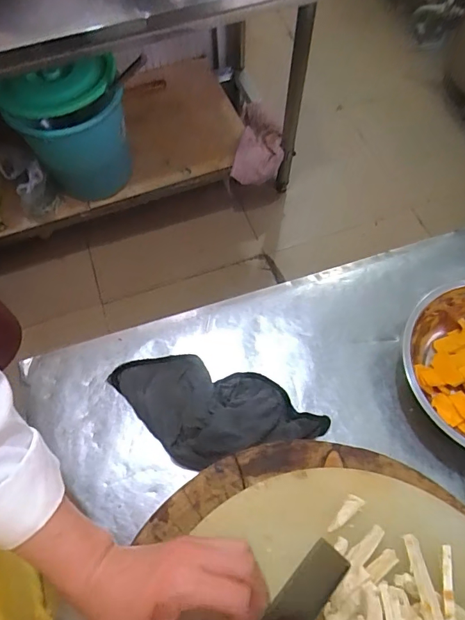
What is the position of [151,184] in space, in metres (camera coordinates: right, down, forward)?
(-0.278, -0.429, 1.522)

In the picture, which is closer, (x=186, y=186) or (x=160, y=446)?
(x=160, y=446)

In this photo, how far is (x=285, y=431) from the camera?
1.775ft

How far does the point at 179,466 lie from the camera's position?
20.94 inches

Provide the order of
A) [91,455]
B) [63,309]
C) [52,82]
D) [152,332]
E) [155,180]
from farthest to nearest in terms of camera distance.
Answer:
[63,309] → [155,180] → [52,82] → [152,332] → [91,455]

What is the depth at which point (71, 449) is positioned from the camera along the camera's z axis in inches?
21.46

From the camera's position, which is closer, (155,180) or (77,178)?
(77,178)

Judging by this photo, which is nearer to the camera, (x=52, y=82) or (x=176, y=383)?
(x=176, y=383)

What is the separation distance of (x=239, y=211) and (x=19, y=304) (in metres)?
0.929

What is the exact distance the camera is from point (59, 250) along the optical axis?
1.694 meters

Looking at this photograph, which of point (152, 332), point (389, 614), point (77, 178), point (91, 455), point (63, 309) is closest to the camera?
point (389, 614)

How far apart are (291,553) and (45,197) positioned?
1342mm

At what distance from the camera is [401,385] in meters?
0.586

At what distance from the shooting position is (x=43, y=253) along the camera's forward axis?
1.697 m

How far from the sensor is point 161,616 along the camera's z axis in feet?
1.051

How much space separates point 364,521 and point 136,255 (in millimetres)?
1603

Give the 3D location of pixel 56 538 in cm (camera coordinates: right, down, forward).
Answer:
(-14.0, 18.1, 35.2)

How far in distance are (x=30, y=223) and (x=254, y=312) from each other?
1069mm

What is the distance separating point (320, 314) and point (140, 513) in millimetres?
344

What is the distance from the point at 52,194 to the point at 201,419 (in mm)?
1166

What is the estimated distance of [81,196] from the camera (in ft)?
4.784

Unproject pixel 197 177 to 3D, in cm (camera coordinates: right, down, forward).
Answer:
(-11.7, -44.3, 148.9)

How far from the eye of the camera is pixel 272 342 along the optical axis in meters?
0.612
